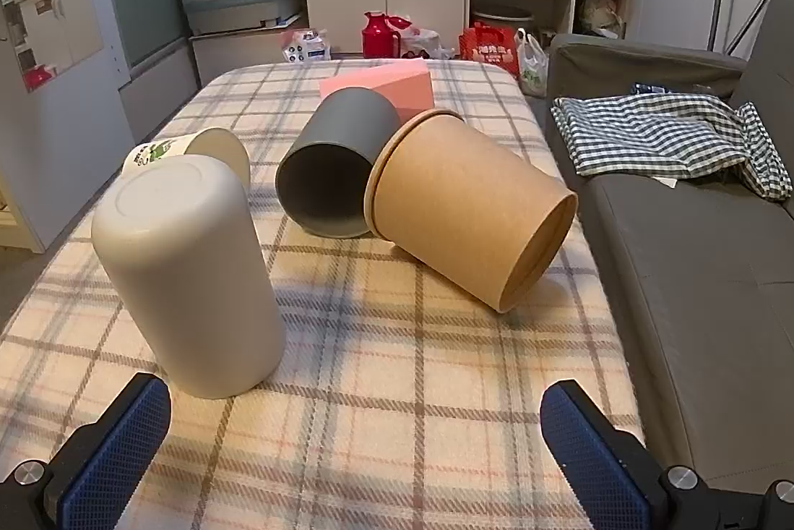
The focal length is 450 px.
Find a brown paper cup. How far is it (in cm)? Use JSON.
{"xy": [451, 197], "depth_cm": 20.8}
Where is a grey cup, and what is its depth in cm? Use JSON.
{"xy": [323, 174], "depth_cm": 31.2}
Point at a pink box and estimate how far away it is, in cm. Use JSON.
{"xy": [403, 83], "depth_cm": 35.9}
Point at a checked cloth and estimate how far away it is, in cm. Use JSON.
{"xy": [379, 504], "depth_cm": 16.3}
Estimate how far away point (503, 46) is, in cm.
162.0
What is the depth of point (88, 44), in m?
1.21
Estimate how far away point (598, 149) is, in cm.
73.3
